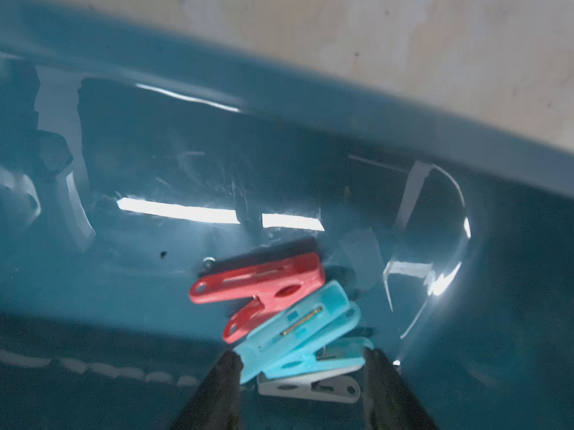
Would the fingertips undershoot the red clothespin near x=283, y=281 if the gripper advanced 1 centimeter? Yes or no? yes
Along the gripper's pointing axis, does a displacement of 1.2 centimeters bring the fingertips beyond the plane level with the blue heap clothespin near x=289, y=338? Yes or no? no
